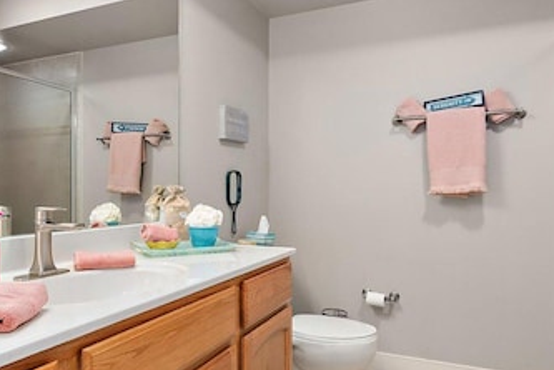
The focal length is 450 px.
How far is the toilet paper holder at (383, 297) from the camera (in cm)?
257.6
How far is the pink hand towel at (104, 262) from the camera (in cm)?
133.2
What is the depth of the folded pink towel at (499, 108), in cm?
231.4
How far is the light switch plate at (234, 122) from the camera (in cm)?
242.6
